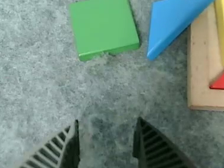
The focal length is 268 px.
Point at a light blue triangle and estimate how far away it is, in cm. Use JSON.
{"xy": [173, 21], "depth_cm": 14.7}
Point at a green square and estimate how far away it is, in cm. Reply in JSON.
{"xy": [104, 24], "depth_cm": 15.4}
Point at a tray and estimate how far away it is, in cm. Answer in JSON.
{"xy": [197, 41], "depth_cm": 14.8}
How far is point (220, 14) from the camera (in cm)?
15.0
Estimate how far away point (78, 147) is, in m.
0.128
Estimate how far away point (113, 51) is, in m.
0.154
